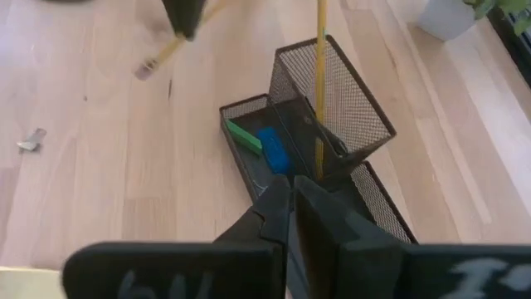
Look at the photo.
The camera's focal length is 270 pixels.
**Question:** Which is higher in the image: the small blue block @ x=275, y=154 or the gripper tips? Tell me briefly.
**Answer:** The small blue block @ x=275, y=154 is higher in the image.

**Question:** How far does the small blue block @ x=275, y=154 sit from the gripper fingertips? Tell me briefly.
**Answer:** Close to 0.168 metres.

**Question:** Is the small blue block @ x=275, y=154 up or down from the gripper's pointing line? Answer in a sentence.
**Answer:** It's down.

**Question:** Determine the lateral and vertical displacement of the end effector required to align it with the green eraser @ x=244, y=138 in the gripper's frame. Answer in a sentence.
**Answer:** Go 0.030 metres to the left and 0.028 metres down.

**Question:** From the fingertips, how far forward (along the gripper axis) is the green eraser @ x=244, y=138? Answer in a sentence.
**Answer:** The green eraser @ x=244, y=138 is 0.156 metres ahead.

